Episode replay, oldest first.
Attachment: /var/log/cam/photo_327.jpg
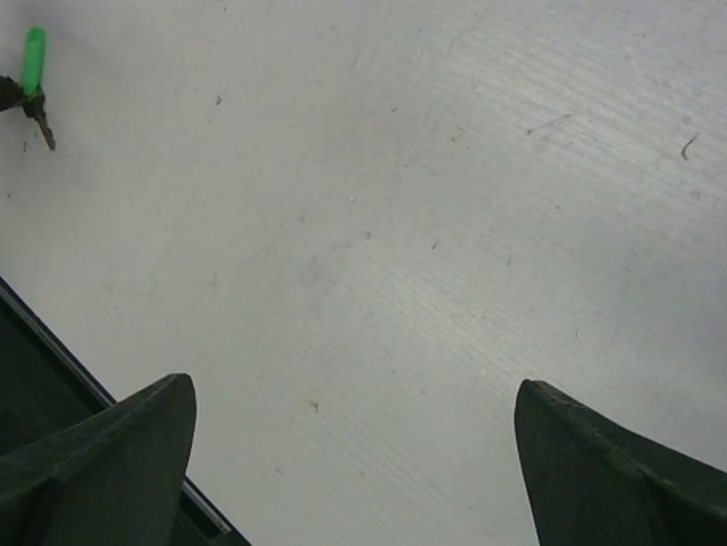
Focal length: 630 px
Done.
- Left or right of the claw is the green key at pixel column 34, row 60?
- left
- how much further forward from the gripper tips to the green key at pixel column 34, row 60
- about 354mm
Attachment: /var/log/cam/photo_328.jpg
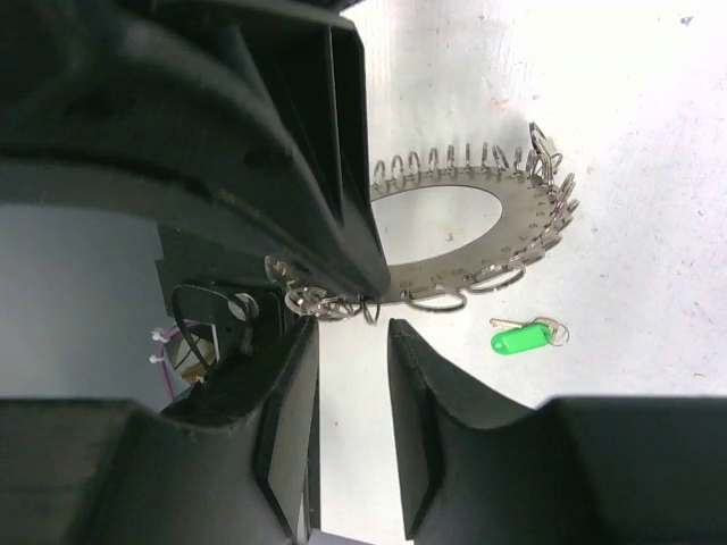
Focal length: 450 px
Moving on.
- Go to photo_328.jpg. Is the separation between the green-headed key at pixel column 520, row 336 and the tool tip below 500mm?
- yes
